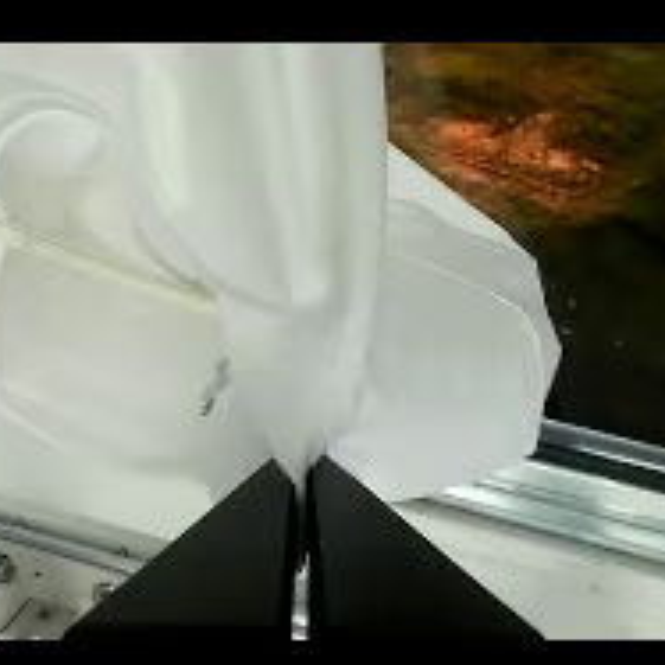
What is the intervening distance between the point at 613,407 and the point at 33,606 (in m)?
0.390

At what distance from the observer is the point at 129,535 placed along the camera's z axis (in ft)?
1.716

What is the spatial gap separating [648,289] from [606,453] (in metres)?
0.092

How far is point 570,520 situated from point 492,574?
0.056 m

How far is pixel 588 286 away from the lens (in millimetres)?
428

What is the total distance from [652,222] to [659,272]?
0.025 m

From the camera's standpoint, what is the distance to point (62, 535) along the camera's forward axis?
1.733 ft

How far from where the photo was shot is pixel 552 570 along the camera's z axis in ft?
1.543

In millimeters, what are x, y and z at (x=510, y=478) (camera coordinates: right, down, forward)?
(100, 83, 461)

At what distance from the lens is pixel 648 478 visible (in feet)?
1.468

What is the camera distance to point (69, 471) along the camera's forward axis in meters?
0.521

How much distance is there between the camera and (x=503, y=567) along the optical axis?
1.561ft

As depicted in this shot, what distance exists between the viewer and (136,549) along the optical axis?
524 mm

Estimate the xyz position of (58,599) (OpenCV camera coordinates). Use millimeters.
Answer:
(-184, 180, 532)

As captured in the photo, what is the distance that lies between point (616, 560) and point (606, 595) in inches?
0.92

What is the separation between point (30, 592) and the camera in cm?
53.8

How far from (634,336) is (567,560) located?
0.136 m

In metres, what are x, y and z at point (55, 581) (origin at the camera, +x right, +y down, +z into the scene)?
(-0.186, 0.167, 0.530)
